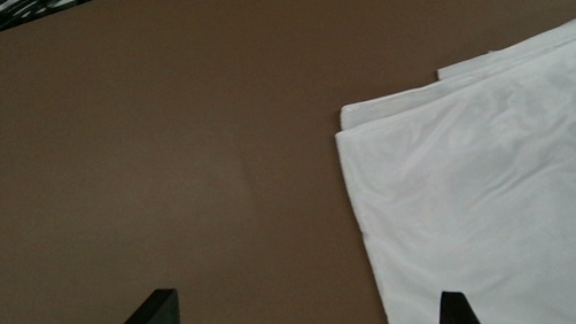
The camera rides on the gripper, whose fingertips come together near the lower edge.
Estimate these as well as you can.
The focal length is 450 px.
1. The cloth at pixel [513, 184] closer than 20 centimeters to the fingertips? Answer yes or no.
no
